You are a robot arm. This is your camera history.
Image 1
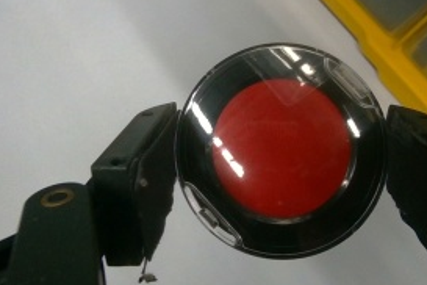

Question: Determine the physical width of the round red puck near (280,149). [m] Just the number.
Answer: 0.035

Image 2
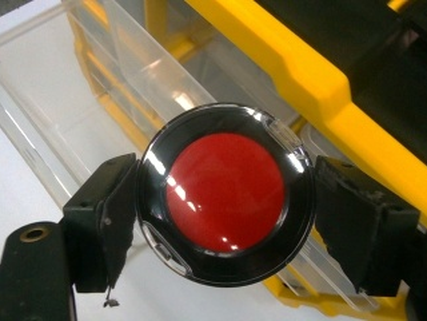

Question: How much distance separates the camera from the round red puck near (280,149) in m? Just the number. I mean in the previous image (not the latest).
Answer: 0.085

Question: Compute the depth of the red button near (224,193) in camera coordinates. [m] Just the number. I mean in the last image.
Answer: 0.085

